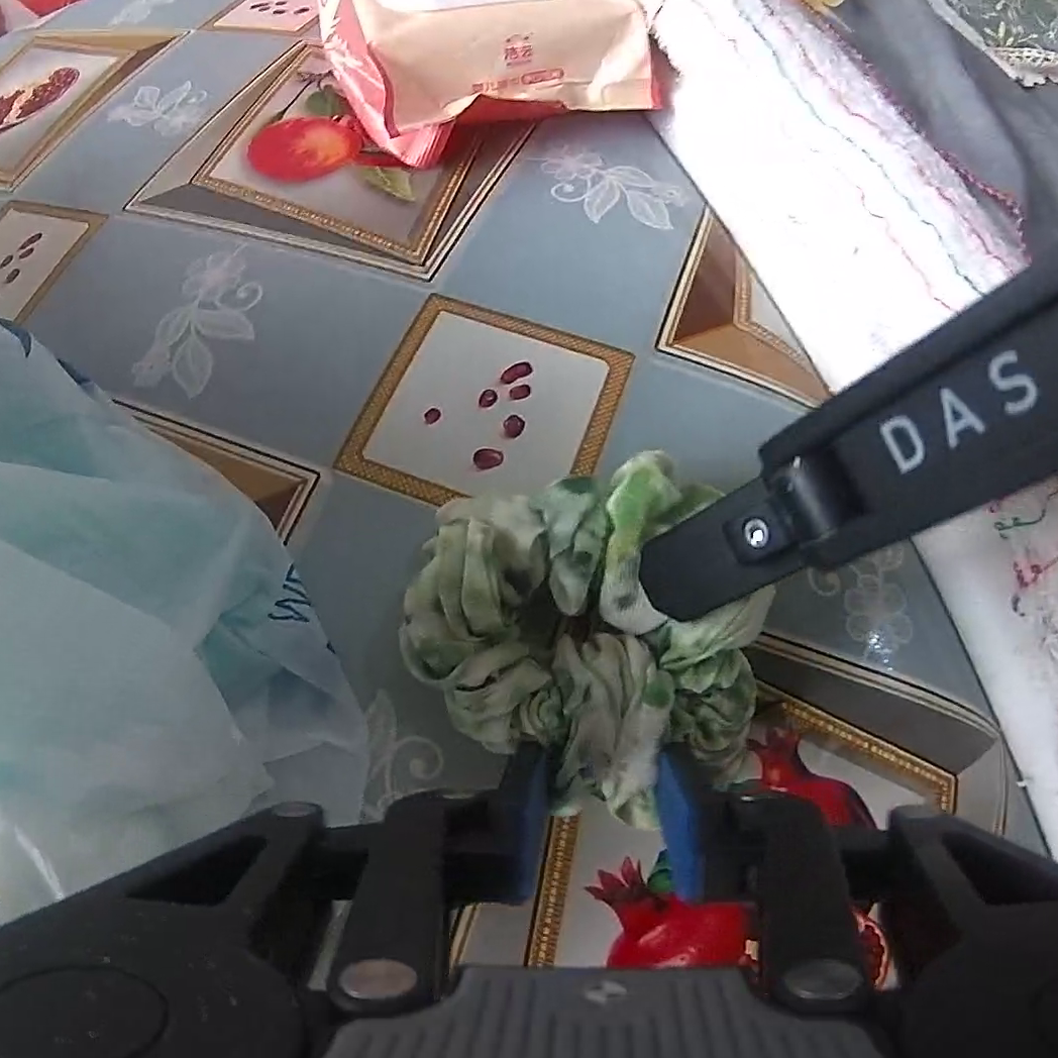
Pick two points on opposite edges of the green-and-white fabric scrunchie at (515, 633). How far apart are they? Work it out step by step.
Physical size: about 7.8 cm
Edges: (551, 483), (642, 828)
Size in the image = sqrt((642 - 551)^2 + (828 - 483)^2) = 357 px
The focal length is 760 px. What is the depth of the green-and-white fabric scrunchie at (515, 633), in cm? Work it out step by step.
Distance from the camera = focal length * physical size / size in the image = 760 * 7.8 / 357 = 16.6 cm
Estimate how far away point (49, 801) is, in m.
0.078
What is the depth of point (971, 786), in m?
0.185
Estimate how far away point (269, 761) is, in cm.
15.6
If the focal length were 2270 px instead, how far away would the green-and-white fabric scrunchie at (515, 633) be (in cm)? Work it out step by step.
Distance from the camera = focal length * physical size / size in the image = 2270 * 7.8 / 357 = 49.6 cm
